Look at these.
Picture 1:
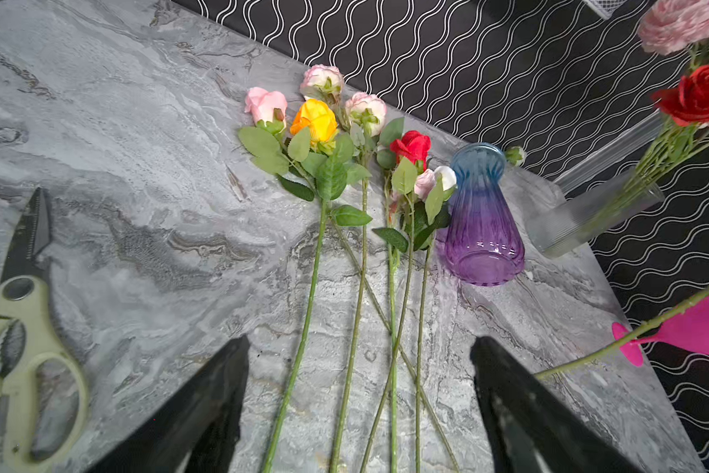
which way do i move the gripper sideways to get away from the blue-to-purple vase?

left

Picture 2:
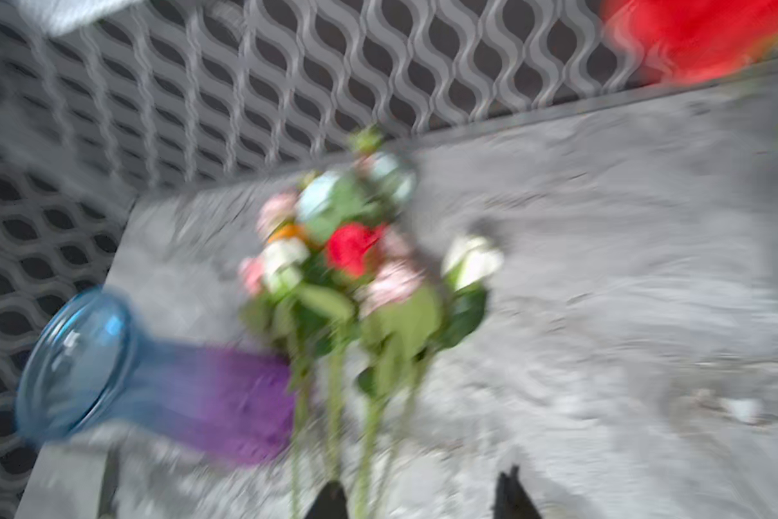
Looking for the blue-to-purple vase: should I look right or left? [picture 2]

left

